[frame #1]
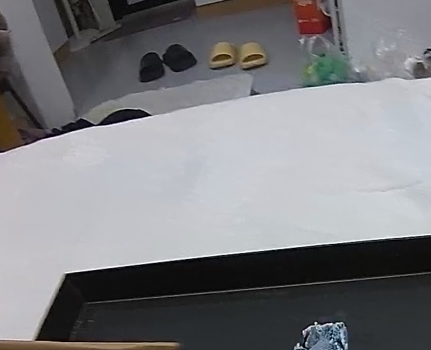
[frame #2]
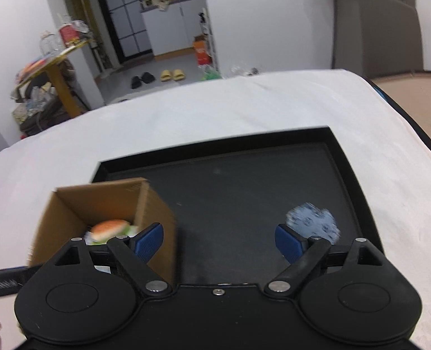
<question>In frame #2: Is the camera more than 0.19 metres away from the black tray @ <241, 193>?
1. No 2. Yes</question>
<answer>2.</answer>
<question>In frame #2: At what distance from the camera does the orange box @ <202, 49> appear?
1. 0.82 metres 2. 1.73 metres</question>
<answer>2.</answer>
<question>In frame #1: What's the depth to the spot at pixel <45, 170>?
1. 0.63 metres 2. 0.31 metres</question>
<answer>1.</answer>
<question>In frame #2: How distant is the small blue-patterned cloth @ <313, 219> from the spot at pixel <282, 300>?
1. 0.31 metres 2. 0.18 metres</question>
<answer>2.</answer>
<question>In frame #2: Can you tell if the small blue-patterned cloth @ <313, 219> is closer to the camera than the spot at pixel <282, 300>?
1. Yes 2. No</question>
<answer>2.</answer>
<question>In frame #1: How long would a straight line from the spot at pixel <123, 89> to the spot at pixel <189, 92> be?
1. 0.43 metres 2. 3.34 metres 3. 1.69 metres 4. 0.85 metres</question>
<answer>1.</answer>
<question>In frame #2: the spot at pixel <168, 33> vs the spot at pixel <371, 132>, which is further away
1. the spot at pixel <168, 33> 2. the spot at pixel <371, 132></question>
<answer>1.</answer>
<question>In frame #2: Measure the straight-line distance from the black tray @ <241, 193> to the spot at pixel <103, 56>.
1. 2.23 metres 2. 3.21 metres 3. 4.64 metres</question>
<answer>2.</answer>
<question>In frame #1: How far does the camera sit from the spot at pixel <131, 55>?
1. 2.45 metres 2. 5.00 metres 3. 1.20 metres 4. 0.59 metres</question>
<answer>1.</answer>
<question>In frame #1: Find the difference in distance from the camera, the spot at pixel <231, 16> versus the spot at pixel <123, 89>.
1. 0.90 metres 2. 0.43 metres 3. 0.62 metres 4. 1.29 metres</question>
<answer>2.</answer>
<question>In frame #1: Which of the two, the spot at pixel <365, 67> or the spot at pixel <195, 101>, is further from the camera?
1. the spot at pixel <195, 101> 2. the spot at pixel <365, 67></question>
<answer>1.</answer>
